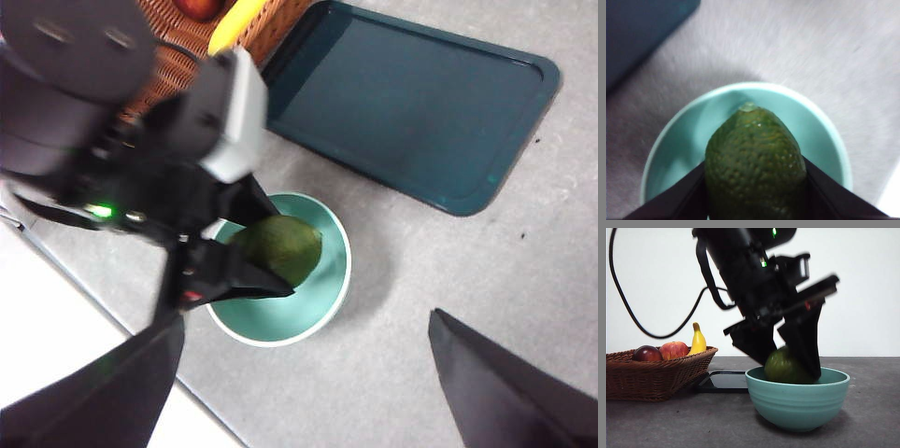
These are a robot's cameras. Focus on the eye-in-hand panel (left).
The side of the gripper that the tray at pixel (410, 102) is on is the right.
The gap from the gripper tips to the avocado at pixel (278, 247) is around 14.1 centimeters.
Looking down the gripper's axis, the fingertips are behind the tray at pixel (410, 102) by 30.3 centimeters.
